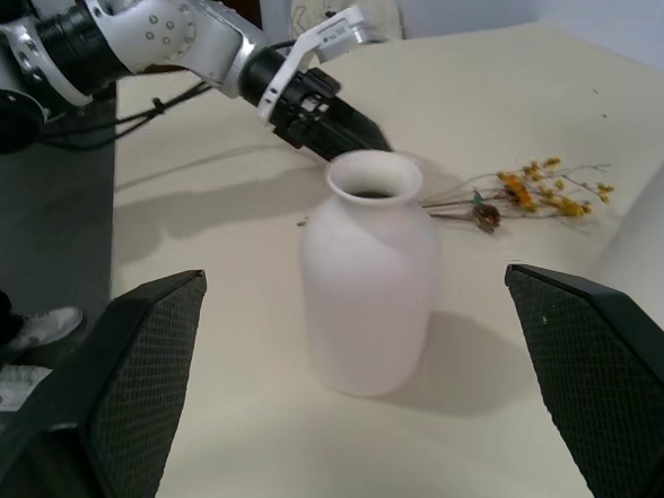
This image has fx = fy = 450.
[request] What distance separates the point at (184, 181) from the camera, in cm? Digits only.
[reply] 43.8
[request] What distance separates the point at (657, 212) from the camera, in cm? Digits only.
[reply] 21.9
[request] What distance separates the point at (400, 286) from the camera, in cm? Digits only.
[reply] 20.6
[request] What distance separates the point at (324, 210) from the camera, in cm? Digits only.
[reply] 21.6
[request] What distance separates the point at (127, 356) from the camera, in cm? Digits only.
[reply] 6.3
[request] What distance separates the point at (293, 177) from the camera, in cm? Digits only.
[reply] 43.6
